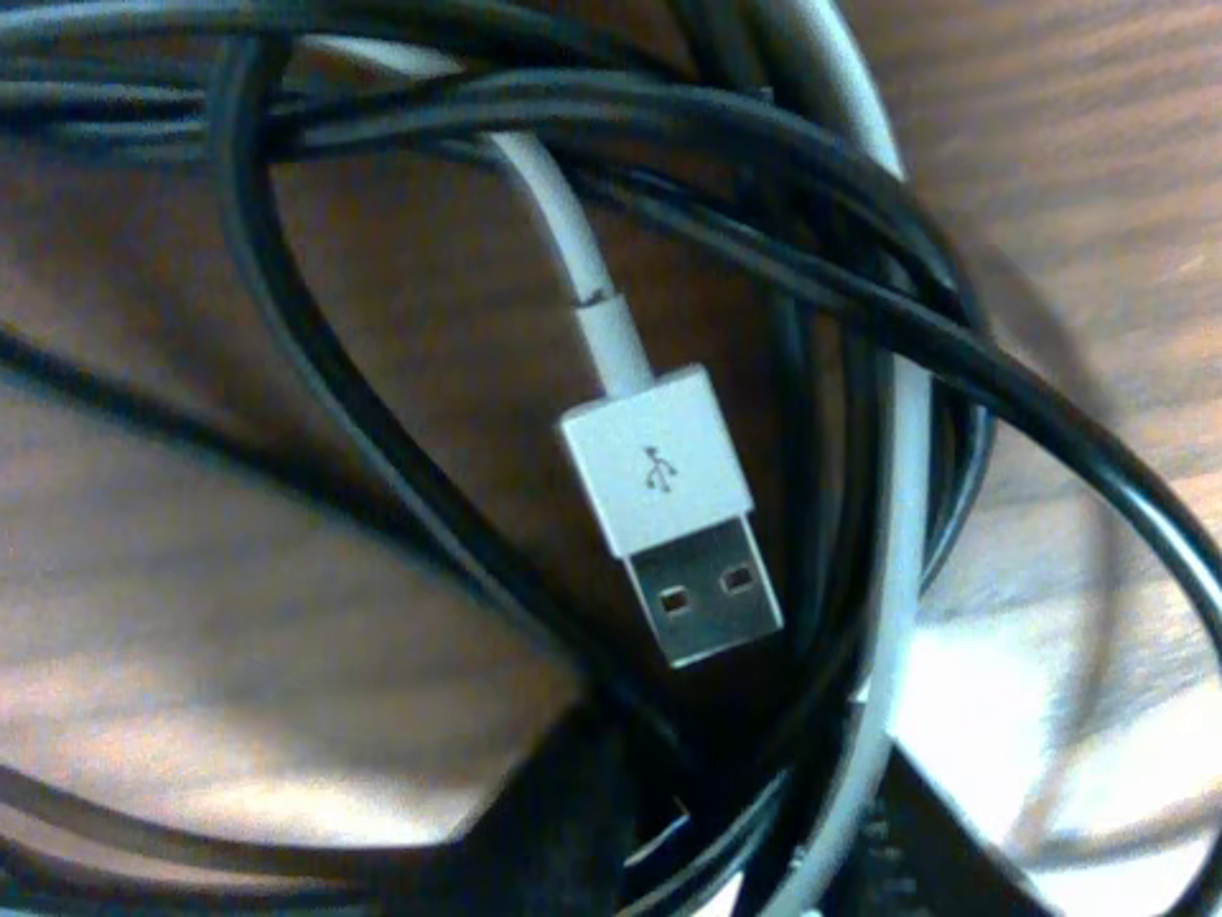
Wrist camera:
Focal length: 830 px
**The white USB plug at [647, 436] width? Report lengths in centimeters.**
~1.4 cm

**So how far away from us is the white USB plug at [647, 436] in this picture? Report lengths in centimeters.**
~7.3 cm

